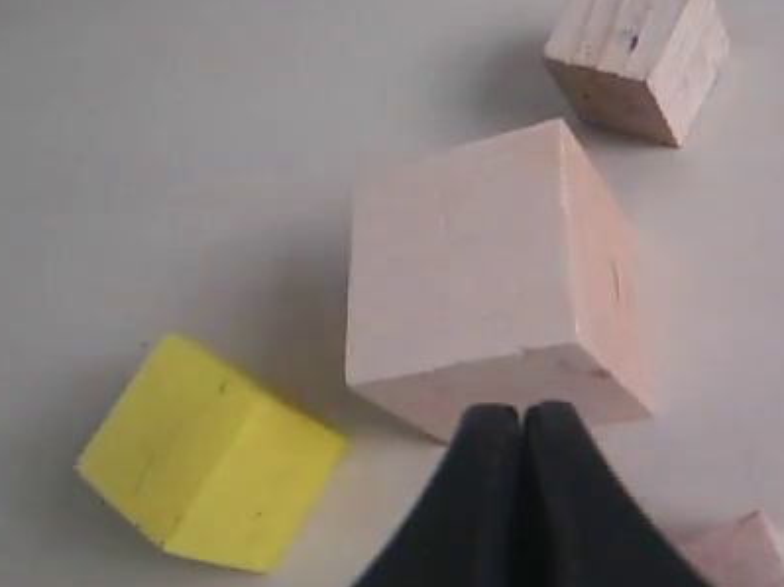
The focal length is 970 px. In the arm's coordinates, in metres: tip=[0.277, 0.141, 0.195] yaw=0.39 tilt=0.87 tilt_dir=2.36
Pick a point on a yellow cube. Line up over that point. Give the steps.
Yellow cube: pixel (205, 460)
Where the gripper would land: (771, 575)
Error right in the image ~ -0.193 m
Error up in the image ~ 0.041 m
Image right, in the arm's axes = (cos(yaw), sin(yaw)) = (cos(0.39), sin(0.39)) = (0.925, 0.380)
Image up, in the arm's axes = (-sin(yaw), cos(yaw)) = (-0.380, 0.925)
Move = error right * image right + error up * image up = -0.193 * (0.925, 0.380) + 0.041 * (-0.380, 0.925) = (-0.194, -0.035) m
New position = tip + move = (0.277, 0.141) + (-0.194, -0.035) = (0.083, 0.106) m
Length of the move = sqrt((-0.194)**2 + (-0.035)**2) = 0.197 m
Already lined up (within 0.02 m)? 0.197 >= 0.02, so no
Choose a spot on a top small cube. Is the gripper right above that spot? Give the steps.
Top small cube: pixel (637, 48)
Where the gripper would land: (771, 575)
Error right in the image ~ -0.030 m
Error up in the image ~ 0.184 m
Image right, in the arm's axes = (cos(yaw), sin(yaw)) = (cos(0.39), sin(0.39)) = (0.925, 0.380)
Image up, in the arm's axes = (-sin(yaw), cos(yaw)) = (-0.380, 0.925)
Move = error right * image right + error up * image up = -0.030 * (0.925, 0.380) + 0.184 * (-0.380, 0.925) = (-0.098, 0.159) m
New position = tip + move = (0.277, 0.141) + (-0.098, 0.159) = (0.179, 0.300) m
Length of the move = sqrt((-0.098)**2 + 0.159**2) = 0.187 m
Lined up (within 0.02 m)? 0.187 >= 0.02, so no
